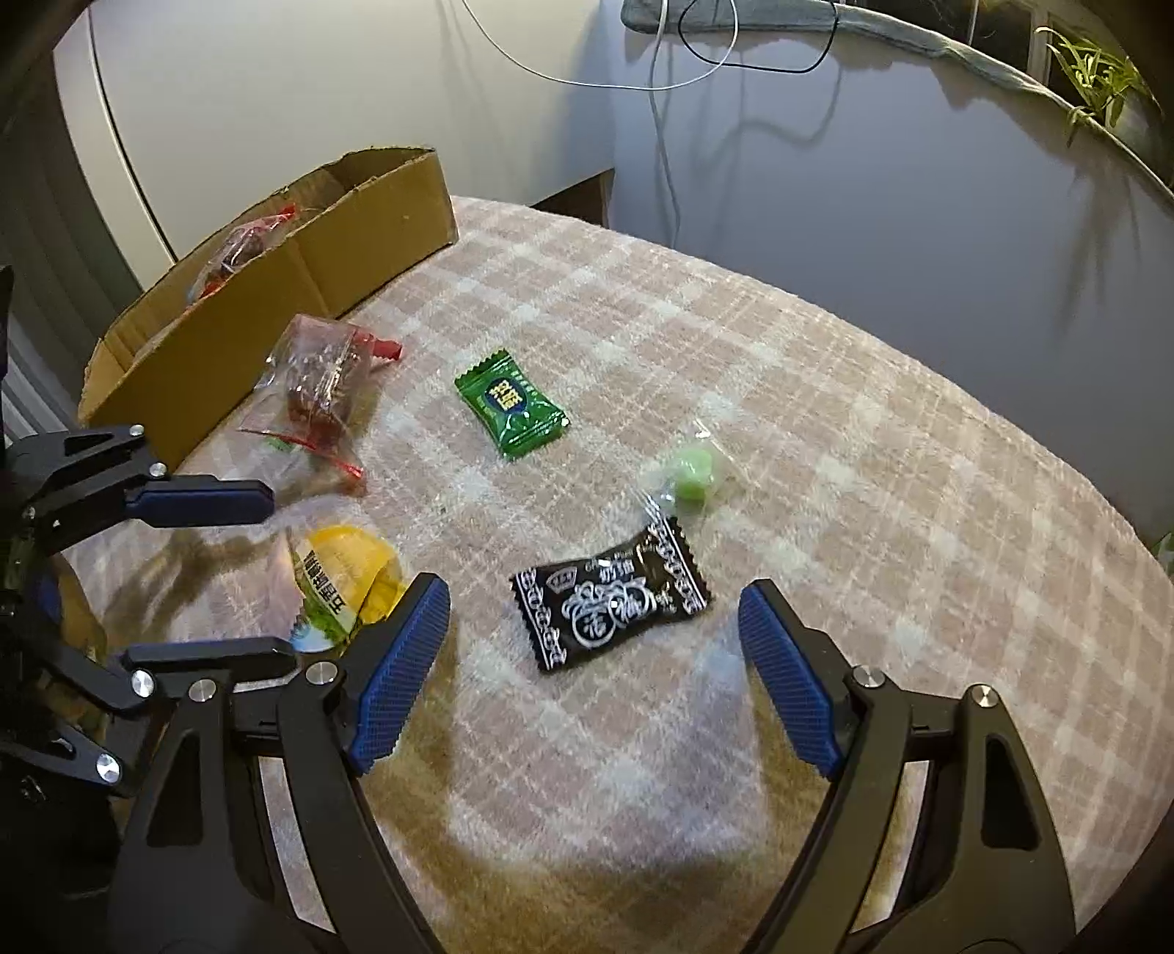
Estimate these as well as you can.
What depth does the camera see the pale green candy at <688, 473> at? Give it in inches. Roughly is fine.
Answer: 5 in.
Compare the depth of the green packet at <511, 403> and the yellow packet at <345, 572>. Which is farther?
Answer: The green packet.
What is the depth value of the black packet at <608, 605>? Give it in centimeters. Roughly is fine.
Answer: 11 cm.
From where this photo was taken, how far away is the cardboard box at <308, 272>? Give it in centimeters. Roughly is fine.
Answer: 19 cm.
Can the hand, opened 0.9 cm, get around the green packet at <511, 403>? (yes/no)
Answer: No.
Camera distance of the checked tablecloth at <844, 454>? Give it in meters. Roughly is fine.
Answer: 0.14 m.
